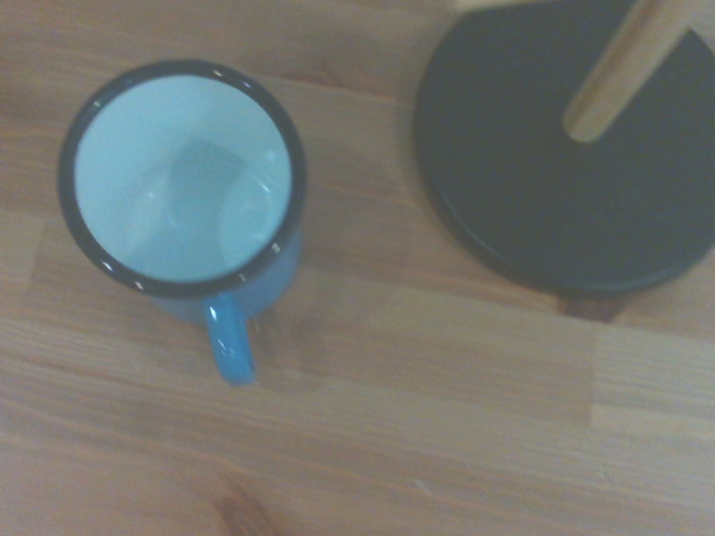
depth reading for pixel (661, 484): 338 millimeters
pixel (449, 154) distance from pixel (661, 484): 174 millimeters
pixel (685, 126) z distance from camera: 360 millimeters
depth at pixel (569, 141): 356 millimeters
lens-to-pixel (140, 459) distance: 328 millimeters
